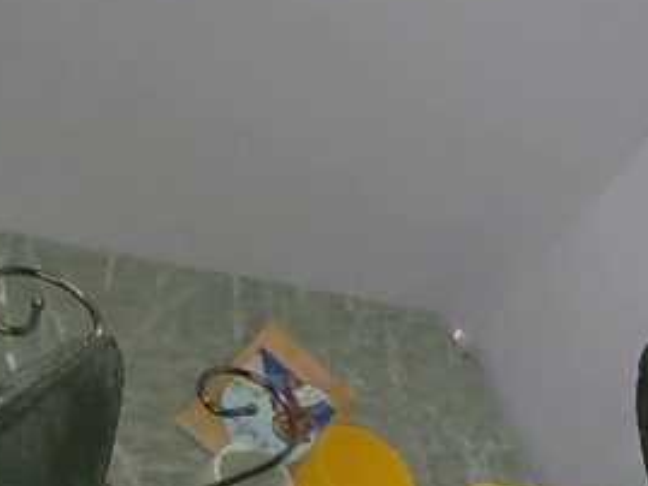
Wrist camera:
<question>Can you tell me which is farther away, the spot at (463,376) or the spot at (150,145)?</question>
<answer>the spot at (463,376)</answer>
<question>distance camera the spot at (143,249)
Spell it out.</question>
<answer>one thousand sixteen millimetres</answer>
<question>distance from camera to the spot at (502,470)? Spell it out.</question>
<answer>one thousand eighty-six millimetres</answer>
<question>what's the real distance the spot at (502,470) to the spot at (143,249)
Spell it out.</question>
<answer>four hundred seventy-nine millimetres</answer>
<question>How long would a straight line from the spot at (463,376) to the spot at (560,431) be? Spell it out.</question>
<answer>one hundred thirty-seven millimetres</answer>
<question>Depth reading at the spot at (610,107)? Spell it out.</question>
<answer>one thousand fifty-eight millimetres</answer>
